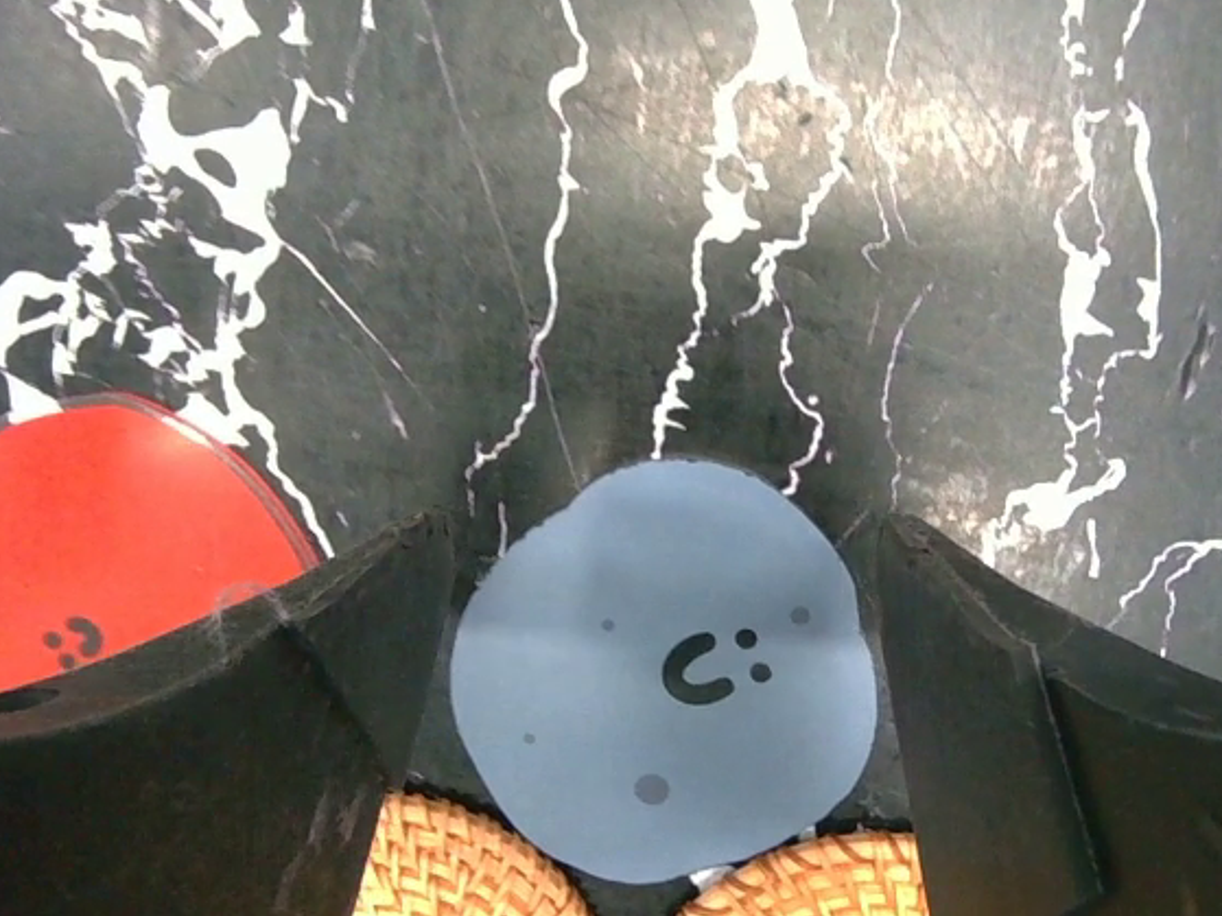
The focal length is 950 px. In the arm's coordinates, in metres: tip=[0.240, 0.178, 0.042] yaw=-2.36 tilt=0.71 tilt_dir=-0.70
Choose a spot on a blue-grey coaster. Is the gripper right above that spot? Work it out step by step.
Blue-grey coaster: at (661, 654)
Spot straight below the gripper: (674, 489)
Gap right in the image: about -0.003 m
Gap up in the image: about -0.033 m
Image right, in the arm's axes = (cos(yaw), sin(yaw)) = (cos(-2.36), sin(-2.36)) = (-0.710, -0.704)
Image up, in the arm's axes = (-sin(yaw), cos(yaw)) = (0.704, -0.710)
Move = gap right * image right + gap up * image up = -0.003 * (-0.710, -0.704) + (-0.033) * (0.704, -0.710) = (-0.021, 0.026) m
Goal = tip + move = (0.240, 0.178) + (-0.021, 0.026) = (0.219, 0.204) m
Length of the move = sqrt((-0.021)^2 + 0.026^2) = 0.033 m
Lined up (within 0.02 m)? 0.033 >= 0.02, so no
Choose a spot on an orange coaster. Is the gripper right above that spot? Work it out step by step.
Orange coaster: at (829, 888)
Spot straight below the gripper: (674, 489)
Gap right in the image: about 0.031 m
Gap up in the image: about -0.083 m
Image right, in the arm's axes = (cos(yaw), sin(yaw)) = (cos(-2.36), sin(-2.36)) = (-0.710, -0.704)
Image up, in the arm's axes = (-sin(yaw), cos(yaw)) = (0.704, -0.710)
Move = gap right * image right + gap up * image up = 0.031 * (-0.710, -0.704) + (-0.083) * (0.704, -0.710) = (-0.080, 0.037) m
Goal = tip + move = (0.240, 0.178) + (-0.080, 0.037) = (0.160, 0.215) m
Length of the move = sqrt((-0.080)^2 + 0.037^2) = 0.088 m
Lined up (within 0.02 m)? 0.088 >= 0.02, so no
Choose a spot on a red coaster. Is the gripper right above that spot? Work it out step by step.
Red coaster: at (114, 527)
Spot straight below the gripper: (674, 489)
Gap right in the image: about -0.111 m
Gap up in the image: about -0.008 m
Image right, in the arm's axes = (cos(yaw), sin(yaw)) = (cos(-2.36), sin(-2.36)) = (-0.710, -0.704)
Image up, in the arm's axes = (-sin(yaw), cos(yaw)) = (0.704, -0.710)
Move = gap right * image right + gap up * image up = -0.111 * (-0.710, -0.704) + (-0.008) * (0.704, -0.710) = (0.073, 0.084) m
Goal = tip + move = (0.240, 0.178) + (0.073, 0.084) = (0.313, 0.262) m
Length of the move = sqrt(0.073^2 + 0.084^2) = 0.111 m
Lined up (within 0.02 m)? 0.111 >= 0.02, so no
